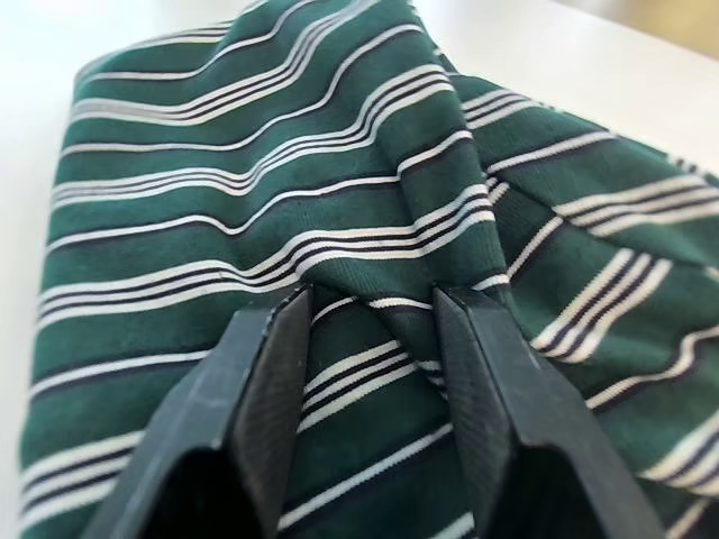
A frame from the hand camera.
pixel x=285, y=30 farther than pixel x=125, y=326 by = 50 mm
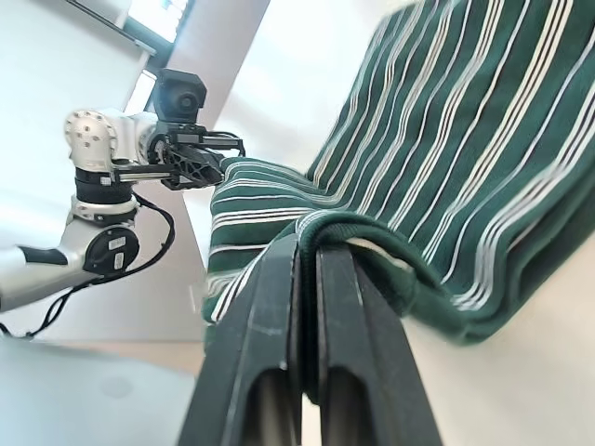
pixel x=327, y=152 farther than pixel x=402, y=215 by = 102 mm
